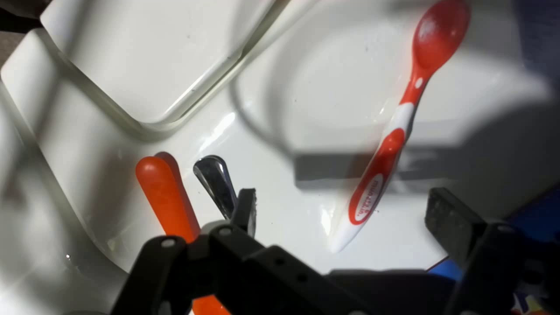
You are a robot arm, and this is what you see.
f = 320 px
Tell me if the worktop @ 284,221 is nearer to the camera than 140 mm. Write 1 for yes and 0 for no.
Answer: 0
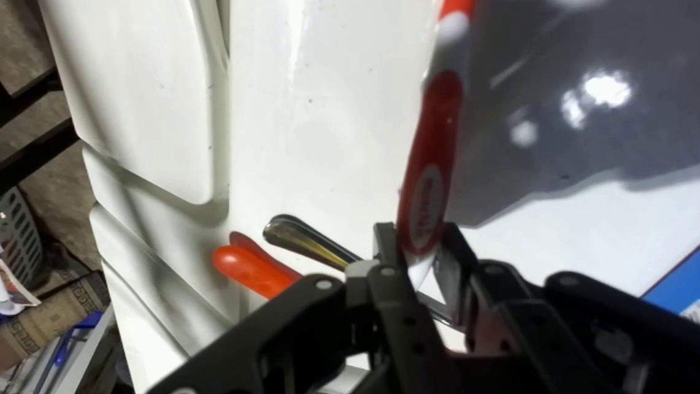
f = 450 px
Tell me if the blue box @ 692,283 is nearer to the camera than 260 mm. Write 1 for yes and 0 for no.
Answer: 1
